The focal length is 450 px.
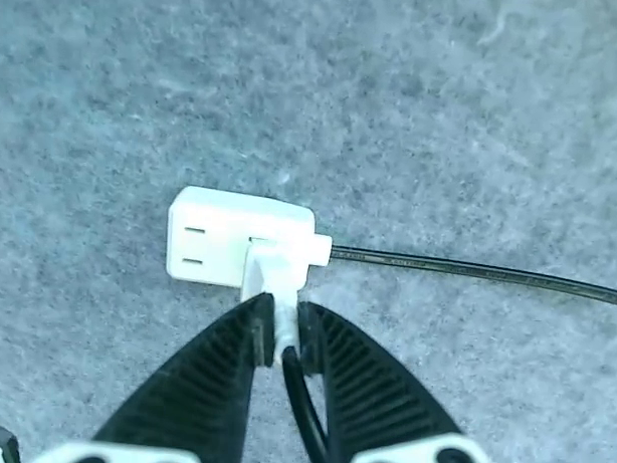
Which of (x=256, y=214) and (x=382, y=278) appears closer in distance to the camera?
(x=256, y=214)

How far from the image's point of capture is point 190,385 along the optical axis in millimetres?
93

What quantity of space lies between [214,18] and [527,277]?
144 mm

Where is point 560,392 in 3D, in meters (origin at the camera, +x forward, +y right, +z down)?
(0.189, 0.106, 0.068)

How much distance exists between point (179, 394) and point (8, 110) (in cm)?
12.8

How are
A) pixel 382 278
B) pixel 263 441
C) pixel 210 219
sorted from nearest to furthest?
pixel 210 219, pixel 382 278, pixel 263 441

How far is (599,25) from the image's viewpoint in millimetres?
142

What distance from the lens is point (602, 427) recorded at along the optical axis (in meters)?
0.195

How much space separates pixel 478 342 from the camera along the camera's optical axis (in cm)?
18.2

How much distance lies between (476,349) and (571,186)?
73 millimetres

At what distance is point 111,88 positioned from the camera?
6.11 inches

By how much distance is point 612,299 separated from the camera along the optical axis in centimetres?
17.2

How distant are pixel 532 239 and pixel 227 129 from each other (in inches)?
4.63

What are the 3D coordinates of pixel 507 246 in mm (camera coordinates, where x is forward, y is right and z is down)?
(168, 74, 6)

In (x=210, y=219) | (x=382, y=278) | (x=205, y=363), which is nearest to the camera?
(x=205, y=363)

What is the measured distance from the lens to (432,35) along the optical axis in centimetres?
14.5

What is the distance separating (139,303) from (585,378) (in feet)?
0.607

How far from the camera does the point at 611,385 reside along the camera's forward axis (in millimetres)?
187

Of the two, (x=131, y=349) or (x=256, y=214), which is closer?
(x=256, y=214)

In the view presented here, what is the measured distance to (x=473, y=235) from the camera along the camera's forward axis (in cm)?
16.7

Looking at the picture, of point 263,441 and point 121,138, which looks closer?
point 121,138

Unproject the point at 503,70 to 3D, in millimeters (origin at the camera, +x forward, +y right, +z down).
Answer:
(148, 64, -53)

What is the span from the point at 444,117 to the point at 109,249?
13.3cm
